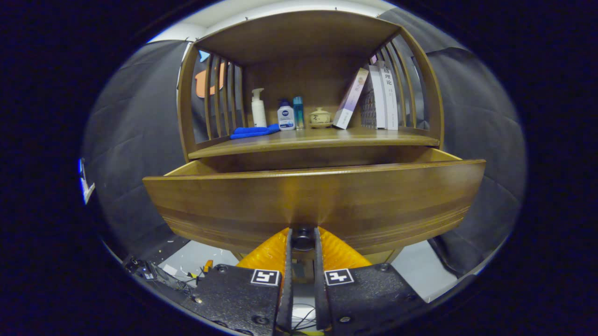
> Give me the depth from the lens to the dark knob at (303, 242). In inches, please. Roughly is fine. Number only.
5
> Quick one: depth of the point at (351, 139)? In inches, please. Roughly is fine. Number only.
9
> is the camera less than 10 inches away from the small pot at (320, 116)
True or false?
false
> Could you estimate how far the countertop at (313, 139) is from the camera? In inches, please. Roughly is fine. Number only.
10
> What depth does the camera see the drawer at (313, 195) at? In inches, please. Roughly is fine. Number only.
5
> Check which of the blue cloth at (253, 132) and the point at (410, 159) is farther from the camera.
blue cloth at (253, 132)
